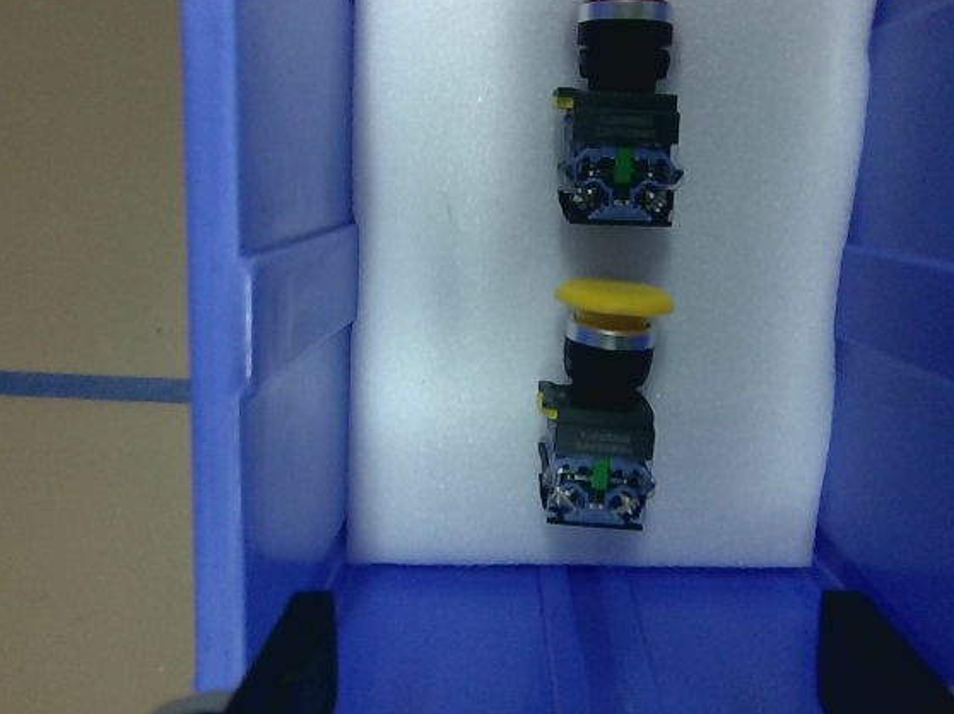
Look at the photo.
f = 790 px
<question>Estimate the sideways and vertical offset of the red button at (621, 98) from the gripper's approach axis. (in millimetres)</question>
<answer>To line the gripper up with the red button at (621, 98) in its own frame, it should move 16 millimetres right and 115 millimetres up.</answer>
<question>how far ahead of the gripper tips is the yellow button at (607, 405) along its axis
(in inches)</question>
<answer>I'd say 3.8 inches.</answer>
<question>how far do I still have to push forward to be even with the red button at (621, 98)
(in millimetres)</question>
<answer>It's 87 millimetres.</answer>
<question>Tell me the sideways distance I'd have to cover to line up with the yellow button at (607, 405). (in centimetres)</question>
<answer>1.4 centimetres right to line up with the yellow button at (607, 405).</answer>
